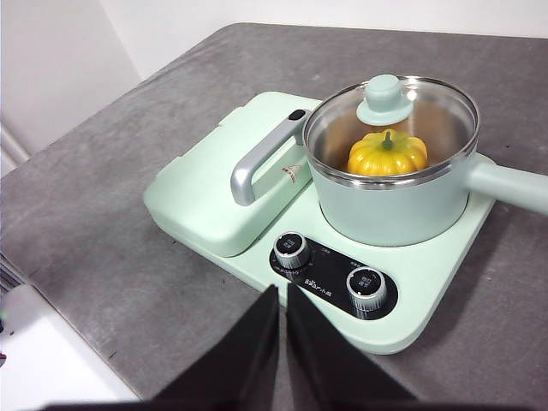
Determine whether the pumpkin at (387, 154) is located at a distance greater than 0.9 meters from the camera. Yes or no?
no
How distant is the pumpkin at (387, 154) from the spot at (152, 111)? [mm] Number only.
594
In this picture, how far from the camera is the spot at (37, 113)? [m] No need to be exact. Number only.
1.39
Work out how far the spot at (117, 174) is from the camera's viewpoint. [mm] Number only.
687
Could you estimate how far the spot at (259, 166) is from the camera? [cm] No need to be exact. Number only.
41
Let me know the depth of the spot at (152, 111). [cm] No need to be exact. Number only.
82
